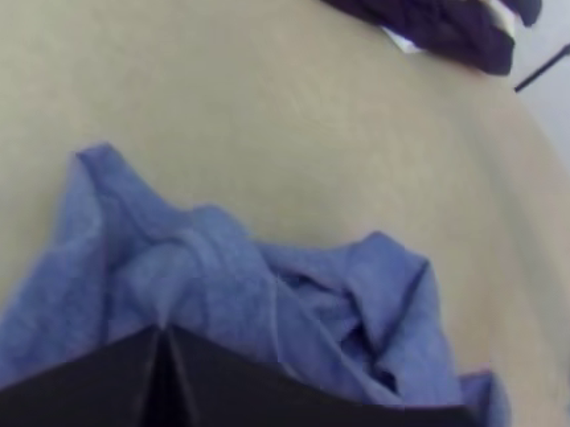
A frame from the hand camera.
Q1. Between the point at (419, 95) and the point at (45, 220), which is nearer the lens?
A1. The point at (45, 220)

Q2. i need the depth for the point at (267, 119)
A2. Approximately 29.0 centimeters

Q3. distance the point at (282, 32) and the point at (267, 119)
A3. Approximately 9.7 centimeters

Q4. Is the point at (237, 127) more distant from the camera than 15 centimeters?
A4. Yes

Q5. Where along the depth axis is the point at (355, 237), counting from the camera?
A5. Approximately 28.8 centimeters

